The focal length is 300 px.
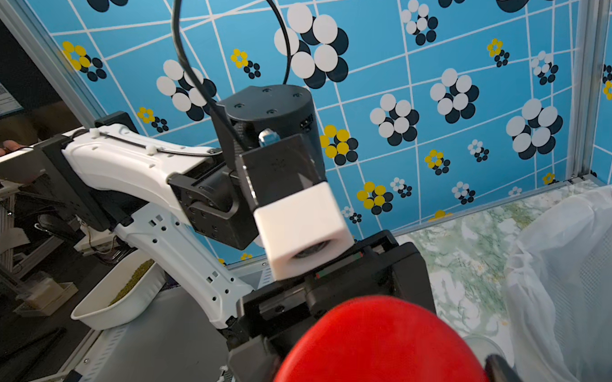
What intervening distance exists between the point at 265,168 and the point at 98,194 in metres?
0.39

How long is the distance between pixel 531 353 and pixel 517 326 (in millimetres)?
20

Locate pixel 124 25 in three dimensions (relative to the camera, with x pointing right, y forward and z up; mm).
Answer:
(-311, 635, 274)

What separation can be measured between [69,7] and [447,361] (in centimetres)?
78.3

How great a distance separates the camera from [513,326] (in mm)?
191

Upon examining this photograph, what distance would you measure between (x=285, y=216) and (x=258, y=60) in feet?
1.90

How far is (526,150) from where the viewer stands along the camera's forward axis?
645 mm

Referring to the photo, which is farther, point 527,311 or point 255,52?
point 255,52

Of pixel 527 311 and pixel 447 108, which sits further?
pixel 447 108

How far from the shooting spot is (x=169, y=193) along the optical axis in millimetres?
319

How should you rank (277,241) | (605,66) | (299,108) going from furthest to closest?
(605,66)
(299,108)
(277,241)

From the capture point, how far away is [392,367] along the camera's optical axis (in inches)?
2.82

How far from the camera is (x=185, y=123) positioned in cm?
70.9

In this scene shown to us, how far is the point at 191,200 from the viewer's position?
296 millimetres

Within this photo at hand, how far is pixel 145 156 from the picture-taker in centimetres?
34.7

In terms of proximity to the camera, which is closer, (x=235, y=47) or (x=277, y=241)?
(x=277, y=241)

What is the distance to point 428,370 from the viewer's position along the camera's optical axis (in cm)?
7.0

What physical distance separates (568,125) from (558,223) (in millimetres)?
566

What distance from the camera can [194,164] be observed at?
31.9 centimetres

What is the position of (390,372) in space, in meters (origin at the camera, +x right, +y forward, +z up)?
(0.021, 0.071, -0.043)

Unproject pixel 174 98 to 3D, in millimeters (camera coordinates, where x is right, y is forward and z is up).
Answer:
(-251, 687, 172)

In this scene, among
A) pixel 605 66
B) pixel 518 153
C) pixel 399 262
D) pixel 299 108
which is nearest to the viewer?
pixel 399 262

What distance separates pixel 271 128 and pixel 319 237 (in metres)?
0.11
